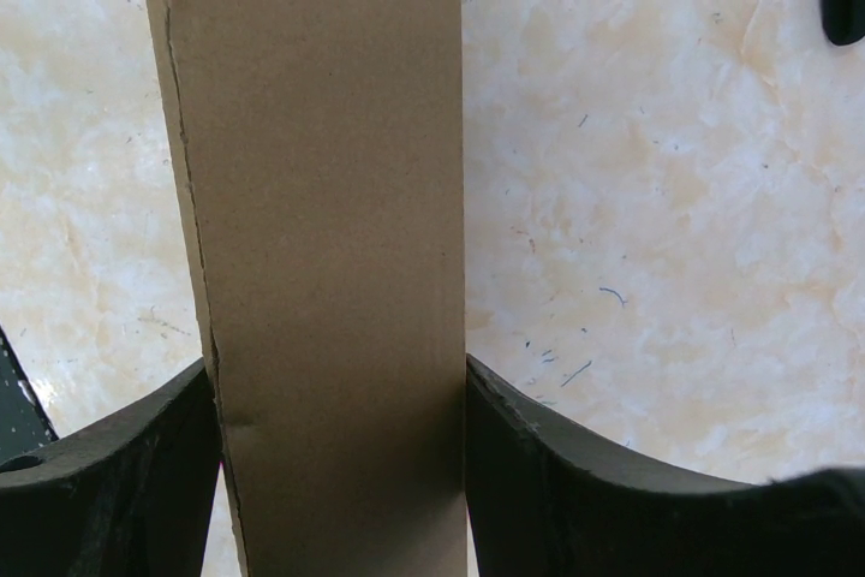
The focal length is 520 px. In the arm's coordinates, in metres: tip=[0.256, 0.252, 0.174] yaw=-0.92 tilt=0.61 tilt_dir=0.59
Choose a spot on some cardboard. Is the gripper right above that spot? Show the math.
Cardboard: at (310, 84)
Going straight down, the gripper lands at: (344, 363)
Gap right in the picture ≈ -0.008 m
Gap up in the picture ≈ 0.072 m
Picture right, in the arm's axes = (cos(yaw), sin(yaw)) = (cos(-0.92), sin(-0.92)) = (0.606, -0.796)
Picture up, in the arm's axes = (-sin(yaw), cos(yaw)) = (0.796, 0.606)
Move = gap right × picture right + gap up × picture up = -0.008 × (0.606, -0.796) + 0.072 × (0.796, 0.606) = (0.052, 0.050) m
Target = tip + move = (0.256, 0.252) + (0.052, 0.050) = (0.308, 0.302) m
Distance to move = √(0.052² + 0.050²) = 0.072 m
Lined up (within 0.02 m)? 0.072 ≥ 0.02, so no
